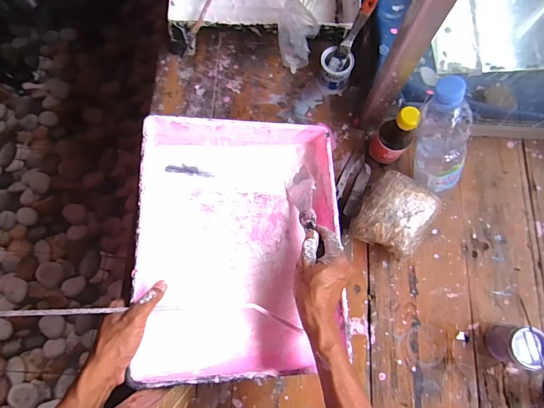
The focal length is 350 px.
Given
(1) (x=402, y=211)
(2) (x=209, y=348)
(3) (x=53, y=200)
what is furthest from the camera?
(3) (x=53, y=200)

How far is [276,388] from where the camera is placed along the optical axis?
538 mm

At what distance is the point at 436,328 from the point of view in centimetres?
55.1

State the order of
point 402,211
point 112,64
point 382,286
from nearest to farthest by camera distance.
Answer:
point 402,211
point 382,286
point 112,64

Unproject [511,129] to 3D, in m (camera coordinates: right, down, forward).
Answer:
(0.407, -0.127, 0.591)

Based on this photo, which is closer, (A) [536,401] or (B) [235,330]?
(B) [235,330]

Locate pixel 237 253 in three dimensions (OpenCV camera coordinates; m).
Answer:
(-0.050, 0.071, 0.511)

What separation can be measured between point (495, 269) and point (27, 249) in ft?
4.816

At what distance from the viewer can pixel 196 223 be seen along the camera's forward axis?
506mm

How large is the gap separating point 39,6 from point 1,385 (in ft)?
4.370

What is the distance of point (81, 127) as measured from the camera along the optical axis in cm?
143.6

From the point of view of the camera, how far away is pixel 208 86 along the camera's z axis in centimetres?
65.5

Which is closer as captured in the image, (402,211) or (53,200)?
(402,211)

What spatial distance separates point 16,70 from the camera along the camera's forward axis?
147.6 centimetres

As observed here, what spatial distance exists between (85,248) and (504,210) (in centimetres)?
131.4

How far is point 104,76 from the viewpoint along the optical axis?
1.484m

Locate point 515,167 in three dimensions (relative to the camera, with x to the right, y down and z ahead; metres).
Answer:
(0.424, -0.065, 0.608)

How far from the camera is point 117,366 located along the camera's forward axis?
0.380 metres

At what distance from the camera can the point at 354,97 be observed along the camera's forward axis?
64.9cm

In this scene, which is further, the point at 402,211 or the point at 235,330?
the point at 402,211

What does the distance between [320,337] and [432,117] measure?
299mm

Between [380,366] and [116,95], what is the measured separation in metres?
1.425

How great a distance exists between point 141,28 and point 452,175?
1441 millimetres
